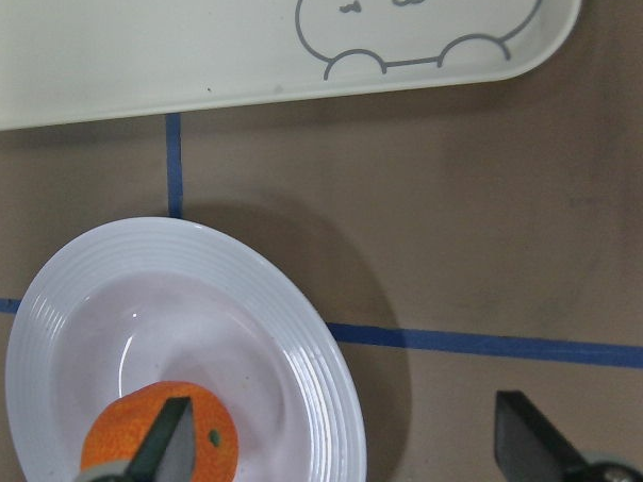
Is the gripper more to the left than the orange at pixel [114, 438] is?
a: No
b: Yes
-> a
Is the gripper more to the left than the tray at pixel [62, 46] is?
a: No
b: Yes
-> a
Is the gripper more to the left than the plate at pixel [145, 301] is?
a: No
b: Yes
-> a
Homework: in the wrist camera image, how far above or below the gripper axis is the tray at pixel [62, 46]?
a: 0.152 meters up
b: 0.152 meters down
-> a
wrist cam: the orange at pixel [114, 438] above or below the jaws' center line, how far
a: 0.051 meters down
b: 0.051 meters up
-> a
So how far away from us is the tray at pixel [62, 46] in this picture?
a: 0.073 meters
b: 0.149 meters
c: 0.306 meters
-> c
